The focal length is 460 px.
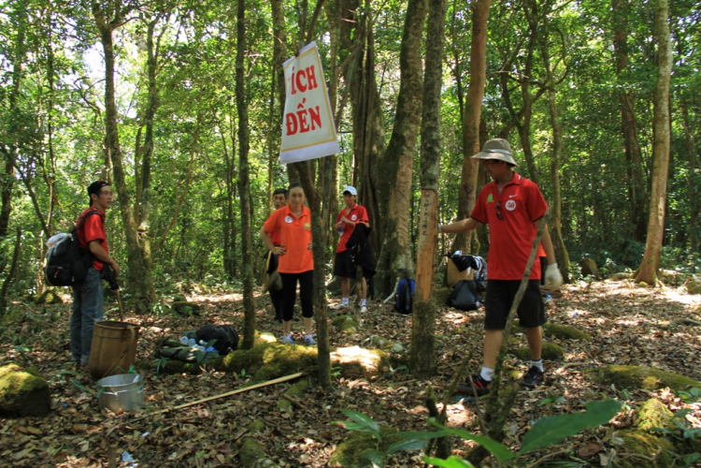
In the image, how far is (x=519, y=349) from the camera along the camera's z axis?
16.0 ft

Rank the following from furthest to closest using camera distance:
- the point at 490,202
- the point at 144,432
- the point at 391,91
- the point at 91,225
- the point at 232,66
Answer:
the point at 391,91 → the point at 232,66 → the point at 91,225 → the point at 490,202 → the point at 144,432

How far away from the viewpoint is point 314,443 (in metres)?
3.20

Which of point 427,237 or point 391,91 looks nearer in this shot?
point 427,237

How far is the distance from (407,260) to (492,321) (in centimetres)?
451

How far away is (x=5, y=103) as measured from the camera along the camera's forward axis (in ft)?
29.3

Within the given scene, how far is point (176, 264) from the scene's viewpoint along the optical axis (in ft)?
49.7

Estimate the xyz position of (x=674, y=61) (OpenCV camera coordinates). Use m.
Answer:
(9.40, -5.01, 13.23)

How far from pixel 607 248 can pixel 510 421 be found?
13408mm

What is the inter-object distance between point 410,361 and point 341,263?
11.7ft

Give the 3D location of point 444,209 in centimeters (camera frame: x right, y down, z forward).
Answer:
(367, -97, 1783)

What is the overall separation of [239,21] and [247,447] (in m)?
4.09

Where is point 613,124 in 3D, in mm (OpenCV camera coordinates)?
(8803, -3675, 15250)

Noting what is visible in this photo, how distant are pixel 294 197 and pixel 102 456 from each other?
3275mm

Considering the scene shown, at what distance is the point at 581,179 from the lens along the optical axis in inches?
656

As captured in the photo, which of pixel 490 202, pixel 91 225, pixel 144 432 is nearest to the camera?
pixel 144 432

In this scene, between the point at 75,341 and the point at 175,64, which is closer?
the point at 75,341

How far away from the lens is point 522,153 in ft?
64.6

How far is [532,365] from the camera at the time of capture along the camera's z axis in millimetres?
4004

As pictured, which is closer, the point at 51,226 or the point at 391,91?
the point at 51,226

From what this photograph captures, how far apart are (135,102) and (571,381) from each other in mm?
18842

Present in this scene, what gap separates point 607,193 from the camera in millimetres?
15914

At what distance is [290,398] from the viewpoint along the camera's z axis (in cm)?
380
